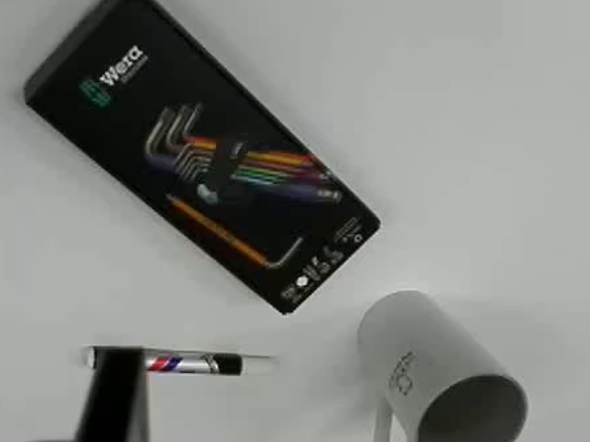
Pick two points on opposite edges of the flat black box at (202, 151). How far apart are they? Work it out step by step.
Actual size ≈ 9.6 cm
Edges: (150, 205), (254, 98)
Size in the image = √((254 - 150)² + (205 - 98)²) = 149 px
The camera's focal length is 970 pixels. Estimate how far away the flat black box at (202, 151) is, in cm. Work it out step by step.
Distance = focal length × actual size / size in the image = 970 × 9.6 / 149 = 62.5 cm
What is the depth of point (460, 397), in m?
0.695
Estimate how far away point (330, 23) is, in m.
0.636
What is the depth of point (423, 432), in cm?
68.2
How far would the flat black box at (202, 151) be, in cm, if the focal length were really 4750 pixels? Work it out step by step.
Distance = focal length × actual size / size in the image = 4750 × 9.6 / 149 = 306.0 cm
